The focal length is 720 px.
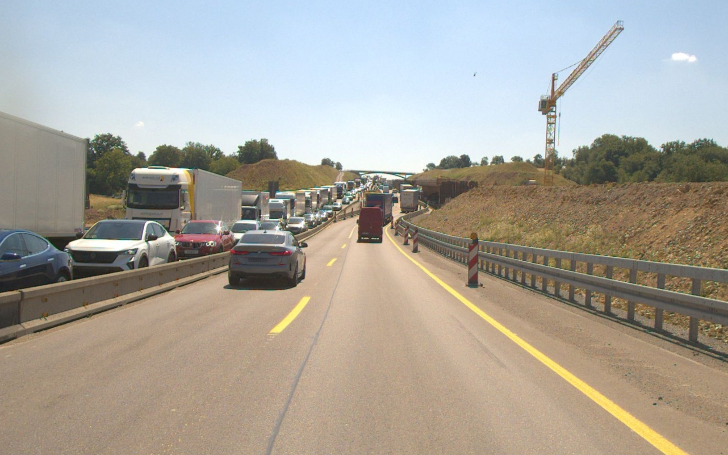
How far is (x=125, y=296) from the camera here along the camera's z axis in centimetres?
1408

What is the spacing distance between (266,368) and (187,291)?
391 inches

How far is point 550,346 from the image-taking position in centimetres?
997

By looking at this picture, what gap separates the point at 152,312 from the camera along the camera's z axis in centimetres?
1296

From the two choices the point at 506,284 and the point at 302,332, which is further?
the point at 506,284

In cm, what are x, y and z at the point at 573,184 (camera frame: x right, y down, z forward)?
(1587, -309, 5421)

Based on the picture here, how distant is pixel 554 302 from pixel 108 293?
9.78 metres

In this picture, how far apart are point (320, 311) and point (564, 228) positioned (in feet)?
103

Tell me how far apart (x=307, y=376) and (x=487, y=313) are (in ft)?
22.6

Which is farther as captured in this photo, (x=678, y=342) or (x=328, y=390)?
(x=678, y=342)

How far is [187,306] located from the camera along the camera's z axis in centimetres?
1401

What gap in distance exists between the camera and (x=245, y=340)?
1002cm

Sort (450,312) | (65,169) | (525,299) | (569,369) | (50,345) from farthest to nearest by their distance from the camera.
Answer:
(65,169) > (525,299) > (450,312) > (50,345) > (569,369)

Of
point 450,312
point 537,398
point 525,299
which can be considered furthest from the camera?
point 525,299

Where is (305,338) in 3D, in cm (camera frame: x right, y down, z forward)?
(-83, 150, 1027)

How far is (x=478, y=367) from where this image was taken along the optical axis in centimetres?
818

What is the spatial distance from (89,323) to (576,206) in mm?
39029

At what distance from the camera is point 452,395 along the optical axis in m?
6.74

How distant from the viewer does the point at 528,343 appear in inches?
402

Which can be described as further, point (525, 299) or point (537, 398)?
point (525, 299)

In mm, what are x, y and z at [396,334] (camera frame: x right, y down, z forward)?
(486, 1519, 10768)

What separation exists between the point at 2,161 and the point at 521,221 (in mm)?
39252

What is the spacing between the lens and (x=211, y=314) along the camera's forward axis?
12950 mm
